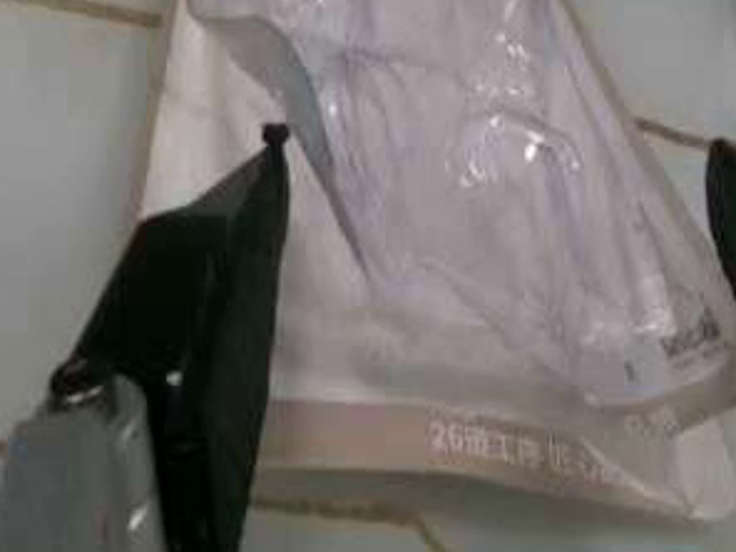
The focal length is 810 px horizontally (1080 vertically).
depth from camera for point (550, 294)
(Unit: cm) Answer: 13.9 cm from the camera.
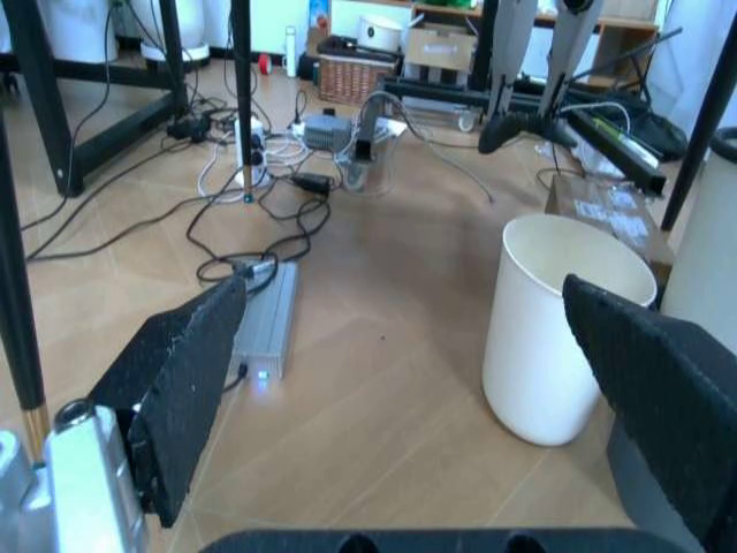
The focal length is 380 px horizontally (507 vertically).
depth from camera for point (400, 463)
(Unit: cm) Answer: 62.3 cm from the camera.
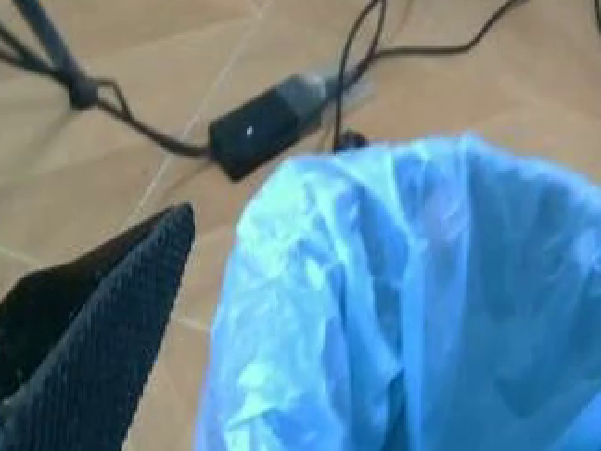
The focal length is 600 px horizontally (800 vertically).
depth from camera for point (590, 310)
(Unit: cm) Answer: 31.7 cm from the camera.
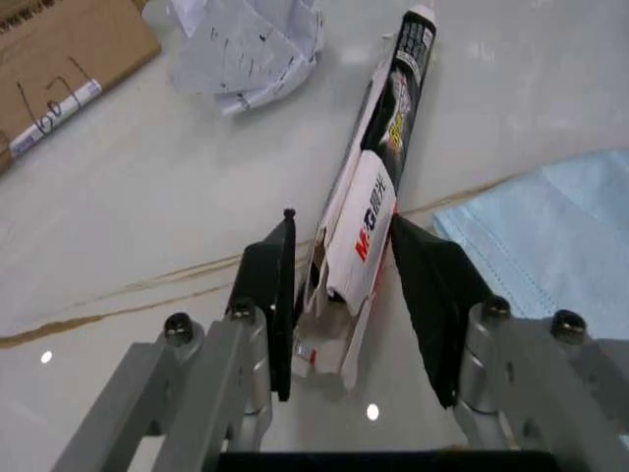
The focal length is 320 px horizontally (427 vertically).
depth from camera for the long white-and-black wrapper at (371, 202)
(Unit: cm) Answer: 14.3 cm from the camera.
